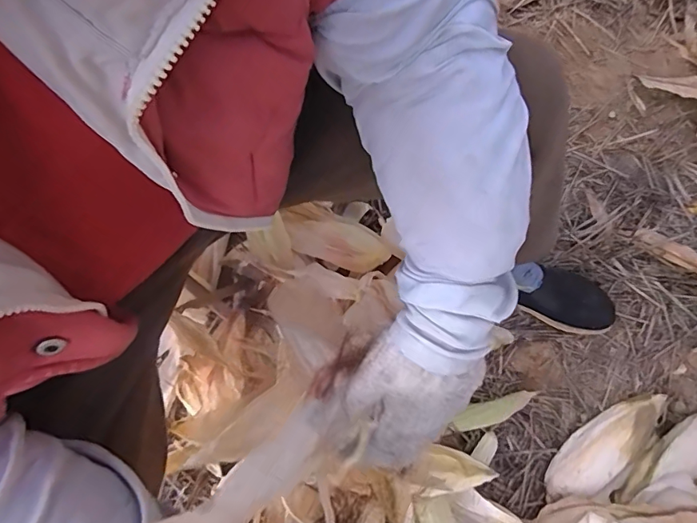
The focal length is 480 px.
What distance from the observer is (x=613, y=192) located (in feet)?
2.700

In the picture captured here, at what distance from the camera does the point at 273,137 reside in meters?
0.293

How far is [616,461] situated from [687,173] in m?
0.541

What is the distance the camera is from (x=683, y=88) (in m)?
0.838

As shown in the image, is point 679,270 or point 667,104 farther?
point 667,104

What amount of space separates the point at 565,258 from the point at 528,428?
0.285 m

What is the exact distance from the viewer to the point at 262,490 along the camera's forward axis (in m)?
0.342

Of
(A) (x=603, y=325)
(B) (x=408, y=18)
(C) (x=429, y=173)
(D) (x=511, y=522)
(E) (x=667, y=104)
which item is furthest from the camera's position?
(E) (x=667, y=104)

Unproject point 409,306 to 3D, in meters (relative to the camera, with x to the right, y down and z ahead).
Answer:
(0.047, 0.032, 0.354)

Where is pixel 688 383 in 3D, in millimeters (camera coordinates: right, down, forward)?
(542, 193, 727)

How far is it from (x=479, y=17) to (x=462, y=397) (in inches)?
10.88

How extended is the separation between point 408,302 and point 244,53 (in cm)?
20.4

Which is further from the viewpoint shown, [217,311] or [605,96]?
[605,96]

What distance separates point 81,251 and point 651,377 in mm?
797

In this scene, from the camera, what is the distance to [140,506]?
12.44 inches

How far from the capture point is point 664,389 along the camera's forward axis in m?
0.724

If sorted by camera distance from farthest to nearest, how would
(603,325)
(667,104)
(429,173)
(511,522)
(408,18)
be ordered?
(667,104) → (603,325) → (511,522) → (429,173) → (408,18)

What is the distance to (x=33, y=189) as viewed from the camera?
9.32 inches

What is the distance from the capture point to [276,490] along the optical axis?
34.6 centimetres

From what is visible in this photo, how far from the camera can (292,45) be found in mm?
248

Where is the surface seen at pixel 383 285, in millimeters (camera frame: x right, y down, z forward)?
(50, 31, 656)

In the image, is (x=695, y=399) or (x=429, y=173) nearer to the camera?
(x=429, y=173)

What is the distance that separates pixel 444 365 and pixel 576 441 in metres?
0.533
